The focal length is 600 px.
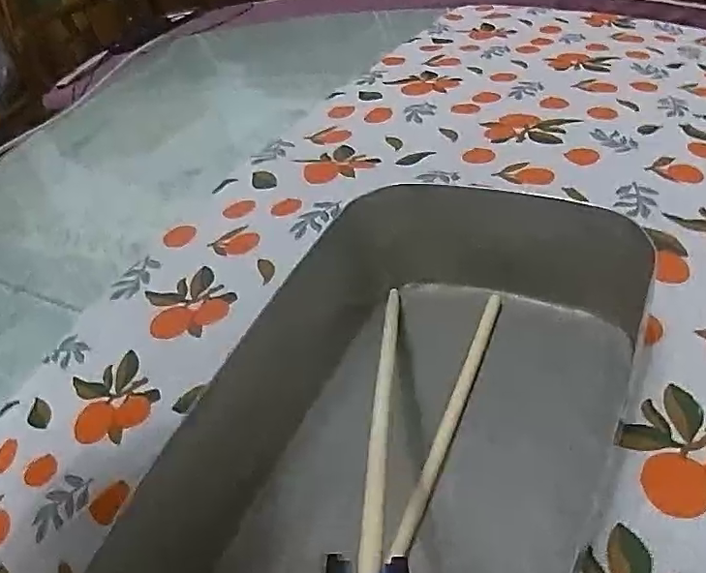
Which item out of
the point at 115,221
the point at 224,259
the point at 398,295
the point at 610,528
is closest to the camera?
the point at 610,528

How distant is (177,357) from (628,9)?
99.8 cm

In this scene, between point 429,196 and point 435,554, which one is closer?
point 435,554

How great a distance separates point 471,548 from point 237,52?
681mm

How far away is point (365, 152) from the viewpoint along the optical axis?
393 millimetres

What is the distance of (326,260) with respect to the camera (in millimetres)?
233

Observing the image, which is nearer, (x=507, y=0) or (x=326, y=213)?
(x=326, y=213)

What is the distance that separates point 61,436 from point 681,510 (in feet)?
0.90

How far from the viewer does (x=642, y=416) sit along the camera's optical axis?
196mm

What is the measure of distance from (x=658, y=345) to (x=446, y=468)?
0.336 ft

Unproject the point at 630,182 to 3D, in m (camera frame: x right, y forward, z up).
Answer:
(0.153, 0.307, 0.065)

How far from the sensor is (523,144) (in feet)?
1.18

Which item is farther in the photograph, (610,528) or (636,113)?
(636,113)

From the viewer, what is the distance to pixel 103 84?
0.81 metres

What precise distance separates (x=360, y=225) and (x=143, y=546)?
14.9 centimetres

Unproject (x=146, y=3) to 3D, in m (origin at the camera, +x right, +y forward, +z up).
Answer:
(-0.646, 1.703, 0.951)

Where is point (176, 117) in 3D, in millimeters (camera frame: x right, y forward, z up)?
(-176, 578, 179)

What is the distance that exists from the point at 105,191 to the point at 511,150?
0.34m

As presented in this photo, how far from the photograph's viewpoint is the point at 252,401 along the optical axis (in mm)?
201

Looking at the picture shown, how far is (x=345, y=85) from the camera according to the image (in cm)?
50.6

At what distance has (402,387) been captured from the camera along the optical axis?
0.23m

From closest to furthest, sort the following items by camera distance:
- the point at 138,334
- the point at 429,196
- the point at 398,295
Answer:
1. the point at 429,196
2. the point at 398,295
3. the point at 138,334

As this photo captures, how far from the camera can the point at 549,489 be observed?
183mm
